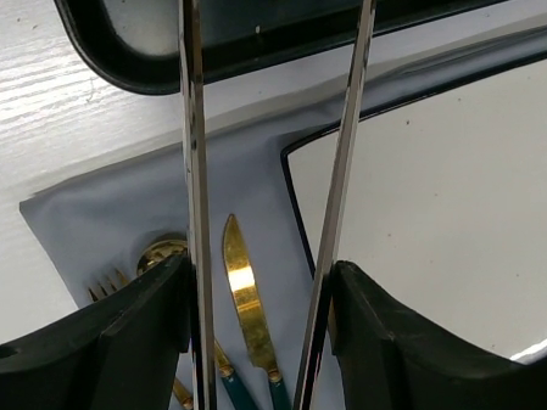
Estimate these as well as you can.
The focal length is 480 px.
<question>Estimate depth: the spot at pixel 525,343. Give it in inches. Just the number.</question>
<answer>12.8</answer>
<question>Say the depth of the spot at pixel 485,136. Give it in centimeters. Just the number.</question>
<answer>26.9</answer>
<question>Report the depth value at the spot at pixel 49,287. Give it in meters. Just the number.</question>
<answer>0.274</answer>
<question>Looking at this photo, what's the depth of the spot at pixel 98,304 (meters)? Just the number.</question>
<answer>0.103</answer>
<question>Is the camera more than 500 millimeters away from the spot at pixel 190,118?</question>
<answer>No.</answer>
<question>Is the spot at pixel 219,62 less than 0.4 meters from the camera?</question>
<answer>Yes.</answer>
